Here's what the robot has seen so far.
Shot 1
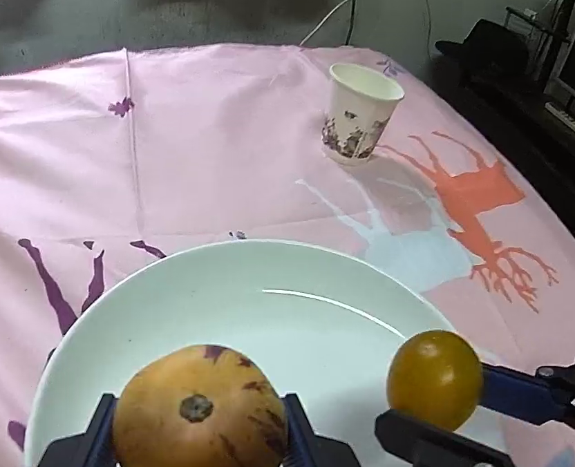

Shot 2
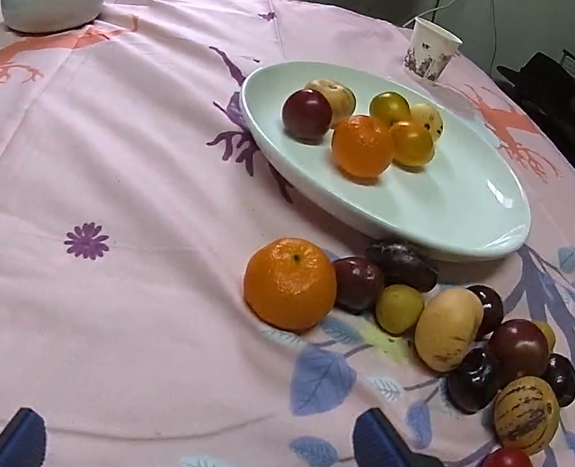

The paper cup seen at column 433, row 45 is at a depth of 20.7 in.
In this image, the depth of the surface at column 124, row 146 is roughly 11.2 in.
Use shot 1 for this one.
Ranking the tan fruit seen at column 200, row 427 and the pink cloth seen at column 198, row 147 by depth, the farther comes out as the pink cloth.
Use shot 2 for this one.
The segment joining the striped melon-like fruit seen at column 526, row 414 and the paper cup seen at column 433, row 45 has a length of 19.6 in.
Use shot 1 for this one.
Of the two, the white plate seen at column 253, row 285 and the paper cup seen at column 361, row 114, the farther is the paper cup.
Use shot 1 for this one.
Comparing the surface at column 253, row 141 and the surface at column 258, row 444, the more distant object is the surface at column 253, row 141.
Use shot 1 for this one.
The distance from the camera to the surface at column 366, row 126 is 15.2 in.
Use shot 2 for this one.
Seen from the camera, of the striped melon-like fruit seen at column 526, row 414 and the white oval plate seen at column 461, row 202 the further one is the white oval plate.
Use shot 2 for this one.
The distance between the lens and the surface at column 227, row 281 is 8.6 in.
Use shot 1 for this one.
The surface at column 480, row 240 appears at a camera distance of 14.3 in.
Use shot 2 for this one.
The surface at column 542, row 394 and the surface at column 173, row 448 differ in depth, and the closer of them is the surface at column 173, row 448.
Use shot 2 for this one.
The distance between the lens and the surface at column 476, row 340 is 9.6 in.
